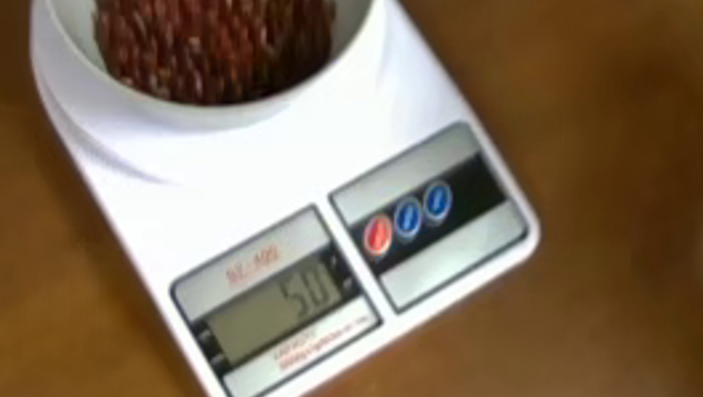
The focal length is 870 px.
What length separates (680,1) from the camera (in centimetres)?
43.1

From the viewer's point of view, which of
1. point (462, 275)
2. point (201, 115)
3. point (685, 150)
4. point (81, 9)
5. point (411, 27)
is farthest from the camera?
point (685, 150)

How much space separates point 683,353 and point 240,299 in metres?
0.19

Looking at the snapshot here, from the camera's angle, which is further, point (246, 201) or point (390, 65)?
point (390, 65)

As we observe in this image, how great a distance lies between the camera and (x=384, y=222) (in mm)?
353

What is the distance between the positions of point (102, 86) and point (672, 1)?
0.903 feet

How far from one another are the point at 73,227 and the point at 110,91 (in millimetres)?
73

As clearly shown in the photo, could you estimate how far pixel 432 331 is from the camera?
36.2 centimetres

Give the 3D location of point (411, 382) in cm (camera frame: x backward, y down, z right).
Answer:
(-35.4, 7.6, 2.4)

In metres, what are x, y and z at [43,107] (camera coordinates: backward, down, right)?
(-0.371, -0.039, -0.134)

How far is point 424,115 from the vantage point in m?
0.37

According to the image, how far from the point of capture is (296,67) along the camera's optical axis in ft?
1.10

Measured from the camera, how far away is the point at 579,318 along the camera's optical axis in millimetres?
372

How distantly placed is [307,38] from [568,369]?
0.17 metres

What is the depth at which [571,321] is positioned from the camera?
1.219 ft

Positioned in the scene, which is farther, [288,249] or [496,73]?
[496,73]

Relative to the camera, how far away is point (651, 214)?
0.39 meters

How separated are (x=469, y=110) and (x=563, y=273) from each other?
81 mm

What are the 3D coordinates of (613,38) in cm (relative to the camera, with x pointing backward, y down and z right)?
(-41.9, -7.5, 12.2)

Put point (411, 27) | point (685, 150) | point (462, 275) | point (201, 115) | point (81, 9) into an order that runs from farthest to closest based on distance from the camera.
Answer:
point (685, 150), point (411, 27), point (462, 275), point (81, 9), point (201, 115)

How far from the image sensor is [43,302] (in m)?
0.34

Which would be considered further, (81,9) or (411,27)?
(411,27)

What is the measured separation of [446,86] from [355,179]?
0.06 metres
